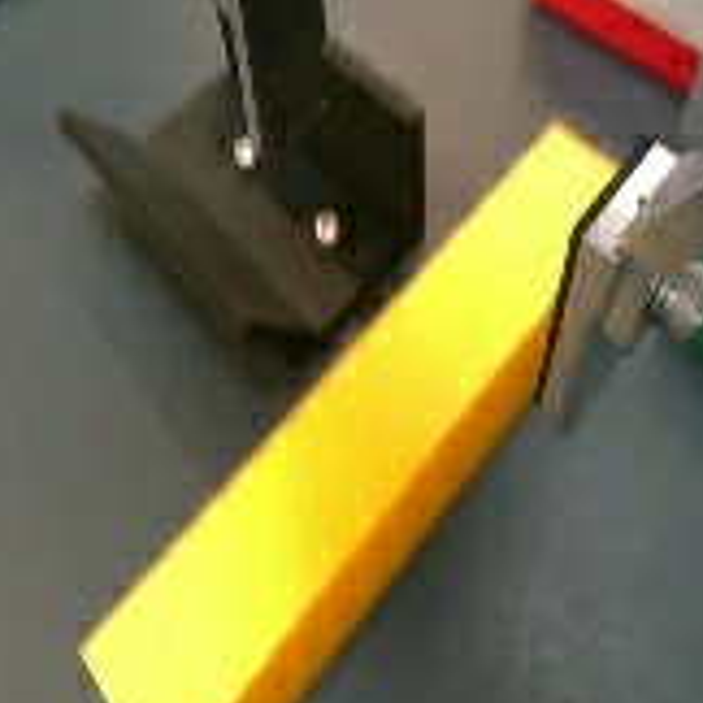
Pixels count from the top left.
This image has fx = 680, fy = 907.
depth of point (253, 631): 6.8 in.
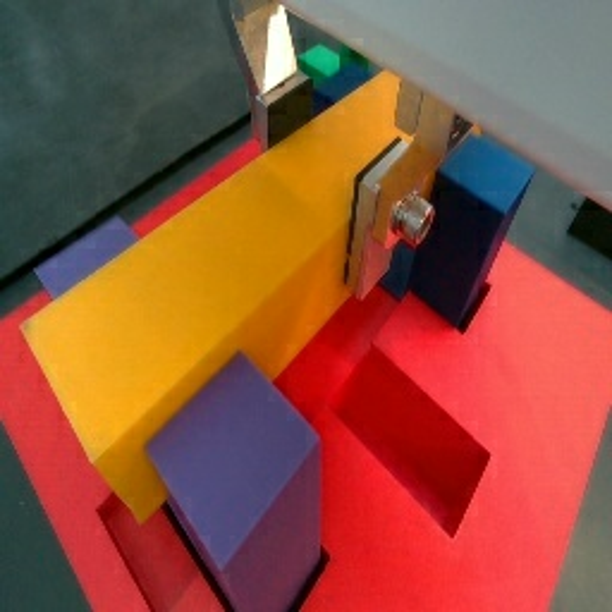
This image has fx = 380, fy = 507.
depth of point (453, 300): 7.0 in.
